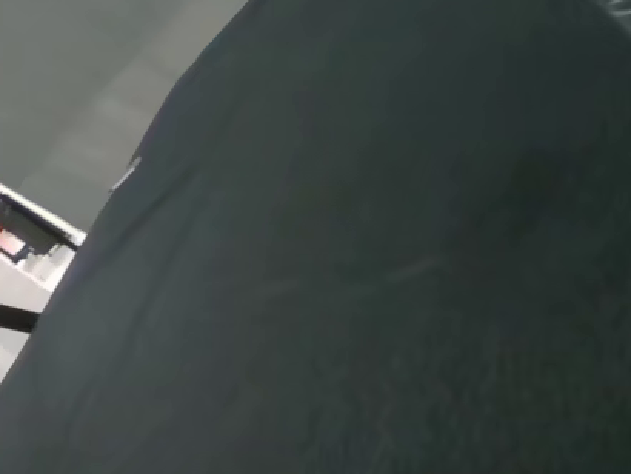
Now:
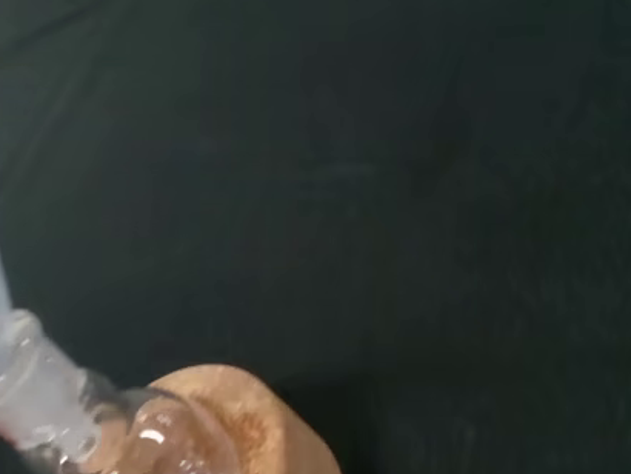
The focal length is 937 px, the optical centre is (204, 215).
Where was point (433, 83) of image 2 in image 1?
[504, 141]
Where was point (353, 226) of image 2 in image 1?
[424, 339]
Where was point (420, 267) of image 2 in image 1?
[510, 371]
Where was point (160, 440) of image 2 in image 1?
out of view
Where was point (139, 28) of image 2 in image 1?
[216, 191]
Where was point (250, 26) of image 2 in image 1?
[313, 152]
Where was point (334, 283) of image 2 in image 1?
[406, 420]
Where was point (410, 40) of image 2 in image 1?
[474, 104]
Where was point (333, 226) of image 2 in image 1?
[401, 345]
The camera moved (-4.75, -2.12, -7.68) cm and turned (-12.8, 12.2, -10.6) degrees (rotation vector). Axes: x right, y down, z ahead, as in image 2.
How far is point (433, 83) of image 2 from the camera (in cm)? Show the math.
Same point in image 1: (504, 141)
Lens distortion: small
Without the rotation = (504, 141) rotated by (12.8, -12.2, 10.6) degrees = (330, -29)
Parallax in y = -29 - 83 = -112 px
Pixels from centre = -29 - 215 = -244 px
Depth = (focal length * move down - pixels from centre * move ahead) / parallax = (937 * (-2.12) - (-244) * (-7.68)) / (-112) = (-1986.44 - 1873.92) / (-112) = -3860.36 / (-112) = 34.5 cm
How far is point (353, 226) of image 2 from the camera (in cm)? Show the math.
Same point in image 1: (424, 339)
Lens distortion: small
Without the rotation = (424, 339) rotated by (12.8, -12.2, 10.6) degrees = (214, 148)
Parallax in x = 214 - 353 = -139 px
Pixels from centre = 214 - 204 = 10 px
Depth = (focal length * move right - pixels from centre * move ahead) / parallax = (937 * (-4.75) - 10 * (-7.68)) / (-139) = (-4450.75 - (-76.8)) / (-139) = -4373.95 / (-139) = 31.5 cm
